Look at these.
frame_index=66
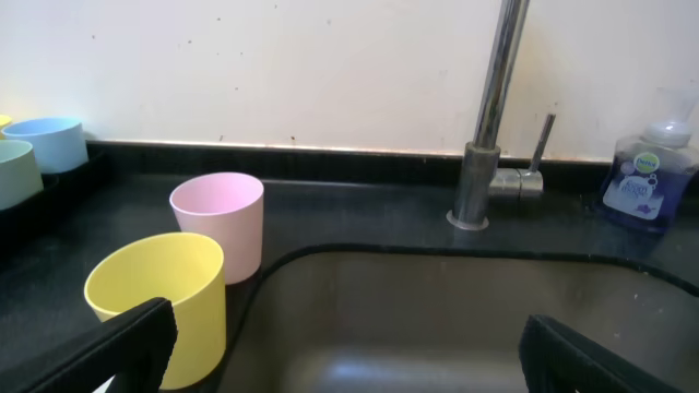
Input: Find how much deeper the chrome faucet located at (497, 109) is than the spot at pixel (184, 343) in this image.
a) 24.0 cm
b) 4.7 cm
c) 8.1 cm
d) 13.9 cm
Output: d
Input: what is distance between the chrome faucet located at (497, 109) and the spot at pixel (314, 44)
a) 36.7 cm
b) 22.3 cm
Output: b
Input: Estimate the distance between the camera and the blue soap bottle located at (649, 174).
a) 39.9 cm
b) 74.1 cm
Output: a
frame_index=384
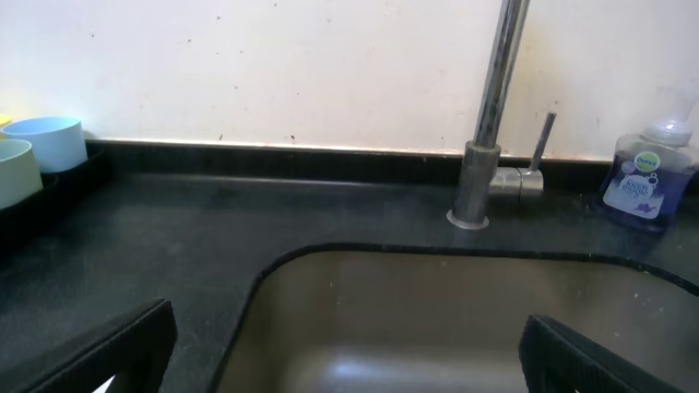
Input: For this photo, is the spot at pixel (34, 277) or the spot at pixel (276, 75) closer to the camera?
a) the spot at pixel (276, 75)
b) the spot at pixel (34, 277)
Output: b
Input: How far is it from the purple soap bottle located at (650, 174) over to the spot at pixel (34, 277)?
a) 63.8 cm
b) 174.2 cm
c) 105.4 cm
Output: a
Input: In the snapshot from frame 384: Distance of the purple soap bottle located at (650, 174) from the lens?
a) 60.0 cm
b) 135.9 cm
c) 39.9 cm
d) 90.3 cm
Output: c
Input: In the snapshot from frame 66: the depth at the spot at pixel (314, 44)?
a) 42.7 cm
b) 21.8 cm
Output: a
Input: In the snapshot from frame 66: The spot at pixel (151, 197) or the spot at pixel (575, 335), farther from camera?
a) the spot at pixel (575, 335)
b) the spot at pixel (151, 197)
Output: b
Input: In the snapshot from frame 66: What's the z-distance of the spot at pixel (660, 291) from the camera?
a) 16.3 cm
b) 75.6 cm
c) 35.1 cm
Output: c
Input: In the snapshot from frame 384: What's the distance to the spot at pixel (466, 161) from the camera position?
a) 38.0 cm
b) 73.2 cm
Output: a
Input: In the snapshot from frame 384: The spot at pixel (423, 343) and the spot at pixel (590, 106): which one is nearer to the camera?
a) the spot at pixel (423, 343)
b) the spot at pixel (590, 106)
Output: a
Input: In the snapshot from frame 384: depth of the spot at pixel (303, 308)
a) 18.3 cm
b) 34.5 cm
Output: b
